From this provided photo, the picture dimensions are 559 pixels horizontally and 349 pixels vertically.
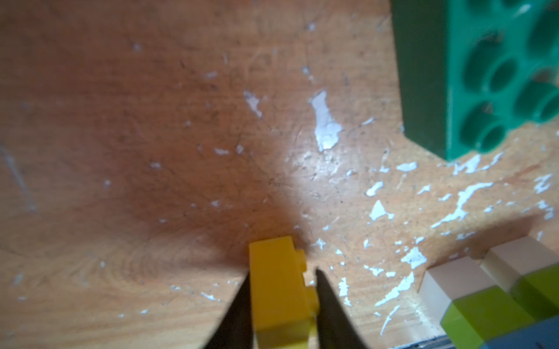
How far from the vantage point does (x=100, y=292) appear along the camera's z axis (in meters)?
0.085

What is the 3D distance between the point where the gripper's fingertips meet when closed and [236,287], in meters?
0.026

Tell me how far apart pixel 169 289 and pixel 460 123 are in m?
0.127

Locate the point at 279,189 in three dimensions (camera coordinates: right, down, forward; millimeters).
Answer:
(-1, 7, 76)

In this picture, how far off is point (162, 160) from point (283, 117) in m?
0.040

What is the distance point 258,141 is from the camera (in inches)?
2.56

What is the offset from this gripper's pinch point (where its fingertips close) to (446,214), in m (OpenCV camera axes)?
(0.089, -0.027, 0.012)

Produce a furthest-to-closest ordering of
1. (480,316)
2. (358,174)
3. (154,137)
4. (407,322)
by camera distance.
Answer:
1. (407,322)
2. (480,316)
3. (358,174)
4. (154,137)

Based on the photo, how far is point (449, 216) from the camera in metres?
0.108

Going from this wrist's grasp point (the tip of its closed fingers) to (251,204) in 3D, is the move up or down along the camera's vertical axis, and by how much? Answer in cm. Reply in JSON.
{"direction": "up", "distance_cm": 3.7}

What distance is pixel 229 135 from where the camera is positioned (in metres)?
0.062

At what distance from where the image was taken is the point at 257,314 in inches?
2.58

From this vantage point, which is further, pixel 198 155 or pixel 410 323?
pixel 410 323

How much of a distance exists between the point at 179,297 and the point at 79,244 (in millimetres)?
49

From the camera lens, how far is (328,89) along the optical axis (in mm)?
61

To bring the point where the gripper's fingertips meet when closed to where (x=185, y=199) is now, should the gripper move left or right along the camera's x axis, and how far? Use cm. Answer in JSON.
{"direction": "left", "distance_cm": 3.5}

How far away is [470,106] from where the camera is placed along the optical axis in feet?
0.169

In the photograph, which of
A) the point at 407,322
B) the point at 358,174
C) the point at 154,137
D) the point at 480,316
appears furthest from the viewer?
the point at 407,322

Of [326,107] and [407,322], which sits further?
[407,322]

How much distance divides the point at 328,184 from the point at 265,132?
0.034 m

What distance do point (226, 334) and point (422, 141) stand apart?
0.282 feet

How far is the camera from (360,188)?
0.084 metres

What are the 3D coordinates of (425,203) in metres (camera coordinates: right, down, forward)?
(0.071, 0.016, 0.098)

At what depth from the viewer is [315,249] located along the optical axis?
99 mm

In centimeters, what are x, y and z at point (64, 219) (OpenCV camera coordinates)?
(-7.3, 1.6, 6.5)

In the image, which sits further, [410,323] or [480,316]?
[410,323]

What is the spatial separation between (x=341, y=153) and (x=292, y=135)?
0.82 inches
